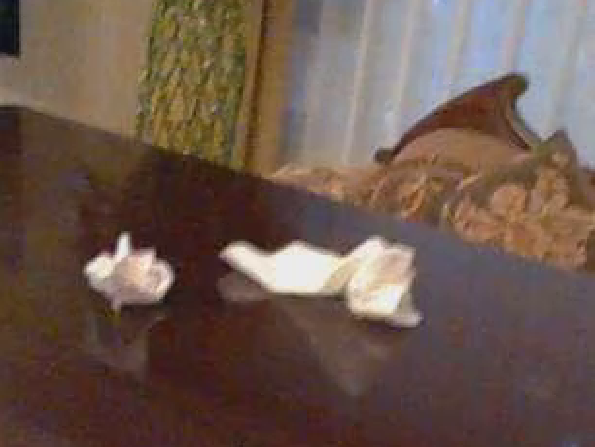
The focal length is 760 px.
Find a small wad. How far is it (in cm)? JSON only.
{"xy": [131, 273], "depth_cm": 39.5}
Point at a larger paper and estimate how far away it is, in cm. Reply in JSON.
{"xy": [327, 276], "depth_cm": 44.2}
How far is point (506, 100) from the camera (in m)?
1.927
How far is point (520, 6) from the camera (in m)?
2.499
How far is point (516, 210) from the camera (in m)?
1.572
